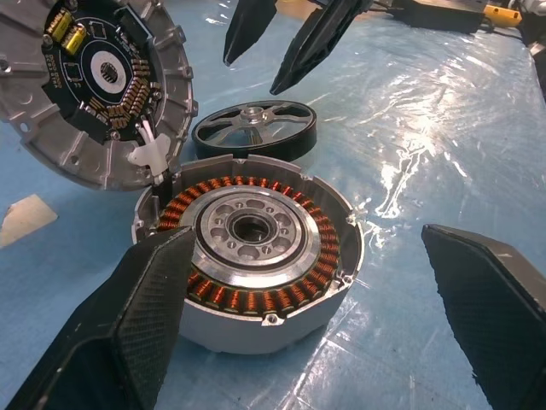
In the actual world, the surface at (214, 377) is how far from the surface at (276, 149) (centimetres)?
12.7 cm
checking depth order, the surface at (276, 149) or the surface at (130, 25) nearer the camera?
the surface at (130, 25)
how far away is the surface at (214, 377) from the camera in this shot
Give it in centimetres.
11.9 cm
what is distance of the surface at (458, 289) to the camera
Give it in centimetres.
8.1 cm
